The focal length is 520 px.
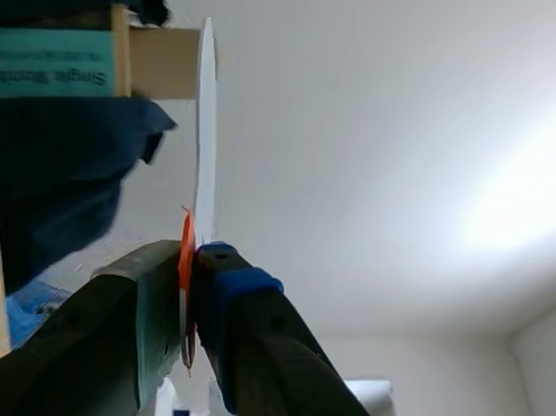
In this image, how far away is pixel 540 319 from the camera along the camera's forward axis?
2370 mm

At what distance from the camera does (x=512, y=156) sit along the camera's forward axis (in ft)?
4.766

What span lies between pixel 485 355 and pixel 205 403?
138.2cm

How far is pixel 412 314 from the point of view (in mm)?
2332

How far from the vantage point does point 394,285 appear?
210.1cm

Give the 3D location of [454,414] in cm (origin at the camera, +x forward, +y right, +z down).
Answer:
(241.3, 82.4, 96.7)

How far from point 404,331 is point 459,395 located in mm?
396

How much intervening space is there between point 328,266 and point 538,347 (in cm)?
115.9

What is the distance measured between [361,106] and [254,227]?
1.978ft

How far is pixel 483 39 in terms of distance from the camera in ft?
3.794

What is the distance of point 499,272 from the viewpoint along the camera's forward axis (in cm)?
200.3

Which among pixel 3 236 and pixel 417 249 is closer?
pixel 3 236

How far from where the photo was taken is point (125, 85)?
0.542 metres

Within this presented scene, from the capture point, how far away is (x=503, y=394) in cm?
246.3

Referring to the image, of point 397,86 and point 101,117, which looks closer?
point 101,117

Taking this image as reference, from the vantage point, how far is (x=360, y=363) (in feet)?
8.272

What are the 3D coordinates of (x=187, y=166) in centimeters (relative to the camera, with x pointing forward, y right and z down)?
(146.2, -25.5, -11.6)

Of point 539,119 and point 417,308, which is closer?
point 539,119

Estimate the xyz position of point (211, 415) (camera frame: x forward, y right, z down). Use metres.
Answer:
(2.413, -0.319, 0.999)

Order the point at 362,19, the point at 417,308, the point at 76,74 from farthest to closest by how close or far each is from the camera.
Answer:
the point at 417,308 → the point at 362,19 → the point at 76,74

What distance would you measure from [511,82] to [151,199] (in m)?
1.013

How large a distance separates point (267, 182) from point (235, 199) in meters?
0.128

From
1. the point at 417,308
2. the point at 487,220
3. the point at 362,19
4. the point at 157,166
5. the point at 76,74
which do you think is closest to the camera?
the point at 76,74
